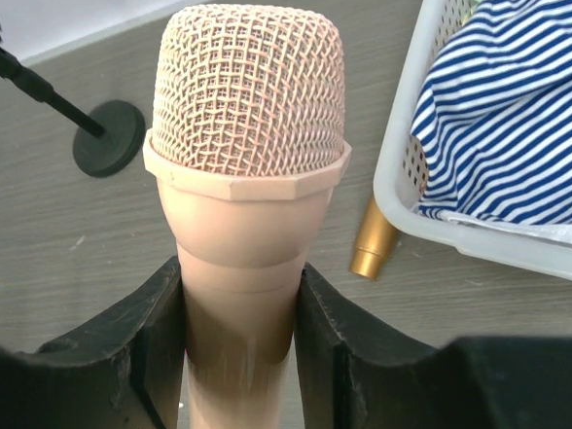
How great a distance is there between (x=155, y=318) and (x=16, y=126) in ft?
2.234

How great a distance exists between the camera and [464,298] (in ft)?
1.148

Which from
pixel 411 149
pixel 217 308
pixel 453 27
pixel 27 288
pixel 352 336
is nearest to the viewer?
pixel 352 336

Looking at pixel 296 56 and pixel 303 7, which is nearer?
pixel 296 56

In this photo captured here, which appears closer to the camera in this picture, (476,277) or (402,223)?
(402,223)

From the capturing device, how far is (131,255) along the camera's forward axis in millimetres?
470

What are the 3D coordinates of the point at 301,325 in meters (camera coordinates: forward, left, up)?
(0.116, -0.004, -0.031)

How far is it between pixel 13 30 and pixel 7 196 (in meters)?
0.281

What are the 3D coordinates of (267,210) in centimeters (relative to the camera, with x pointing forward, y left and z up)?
(9.2, 0.4, 0.1)

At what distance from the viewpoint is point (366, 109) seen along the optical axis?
43.5 centimetres

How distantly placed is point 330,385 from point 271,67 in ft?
0.208

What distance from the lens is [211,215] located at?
0.301 ft

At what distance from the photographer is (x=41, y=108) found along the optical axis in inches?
24.25

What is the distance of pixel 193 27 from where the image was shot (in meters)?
0.086

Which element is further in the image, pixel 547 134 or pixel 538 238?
pixel 547 134

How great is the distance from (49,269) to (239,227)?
50.7 cm

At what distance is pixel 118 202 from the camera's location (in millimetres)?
502

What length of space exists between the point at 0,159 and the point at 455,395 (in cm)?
73.8

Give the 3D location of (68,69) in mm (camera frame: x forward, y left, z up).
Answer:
(625, 337, 225)

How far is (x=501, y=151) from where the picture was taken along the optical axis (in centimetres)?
32.3

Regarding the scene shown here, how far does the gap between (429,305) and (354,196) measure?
0.391 feet

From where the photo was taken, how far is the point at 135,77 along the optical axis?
1.861ft

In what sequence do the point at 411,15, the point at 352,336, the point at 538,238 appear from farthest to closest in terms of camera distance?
the point at 411,15 > the point at 538,238 > the point at 352,336
